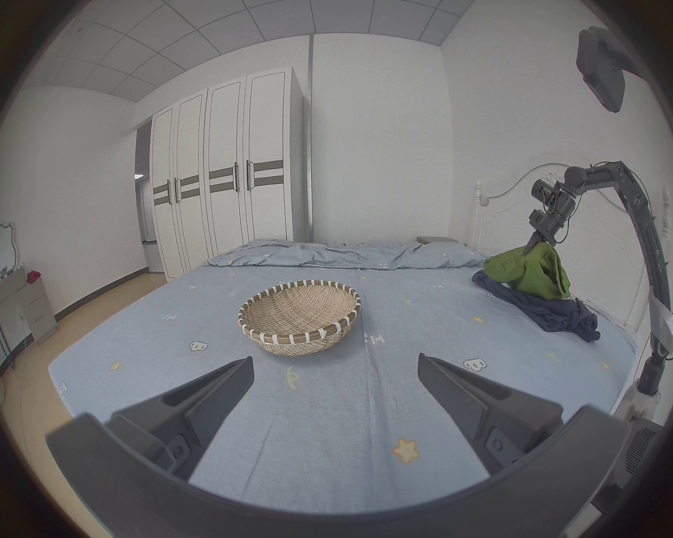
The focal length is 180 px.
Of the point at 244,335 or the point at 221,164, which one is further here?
the point at 221,164

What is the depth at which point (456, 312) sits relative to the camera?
482mm

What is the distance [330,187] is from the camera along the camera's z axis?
5.753 ft

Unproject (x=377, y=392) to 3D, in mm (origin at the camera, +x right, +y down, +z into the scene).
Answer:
(69, 205, 264)

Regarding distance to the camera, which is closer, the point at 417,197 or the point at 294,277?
the point at 294,277

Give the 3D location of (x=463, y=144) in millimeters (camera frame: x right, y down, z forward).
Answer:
(1243, -1224, 1339)

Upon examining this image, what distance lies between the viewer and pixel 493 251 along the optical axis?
1107mm

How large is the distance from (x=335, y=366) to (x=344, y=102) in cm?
219.8

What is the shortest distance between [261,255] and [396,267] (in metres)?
0.71

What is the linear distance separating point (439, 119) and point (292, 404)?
8.169 feet

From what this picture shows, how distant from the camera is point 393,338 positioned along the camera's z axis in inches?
15.58

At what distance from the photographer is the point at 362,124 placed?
5.019 ft

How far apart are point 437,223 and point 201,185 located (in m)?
2.37

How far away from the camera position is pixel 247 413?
8.50 inches

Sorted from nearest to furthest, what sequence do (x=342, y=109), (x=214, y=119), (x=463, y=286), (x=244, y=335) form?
(x=244, y=335), (x=463, y=286), (x=214, y=119), (x=342, y=109)

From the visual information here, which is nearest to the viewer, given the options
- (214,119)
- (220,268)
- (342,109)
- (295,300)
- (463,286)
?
(295,300)

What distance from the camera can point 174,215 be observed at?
52.62 inches

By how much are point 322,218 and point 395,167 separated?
926mm

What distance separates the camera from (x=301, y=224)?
167.7 cm

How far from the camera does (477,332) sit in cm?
38.3

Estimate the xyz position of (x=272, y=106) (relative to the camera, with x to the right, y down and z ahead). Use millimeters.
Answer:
(-496, -1257, 1065)

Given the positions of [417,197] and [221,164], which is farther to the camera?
[417,197]

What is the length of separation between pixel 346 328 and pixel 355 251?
643mm
